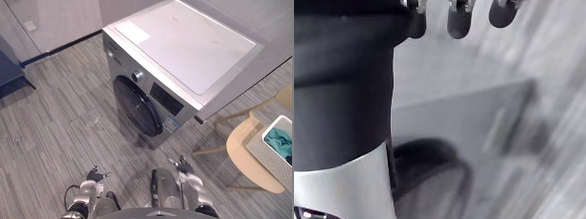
Looking through the camera, point (543,85) is about 65.2 cm away.
The distance between the lens and point (379,32) is 5.9 cm.
From the viewpoint of this photo, point (303,171) is 6.7 cm away.
From the lens, point (583,50) is about 60.0 cm away.
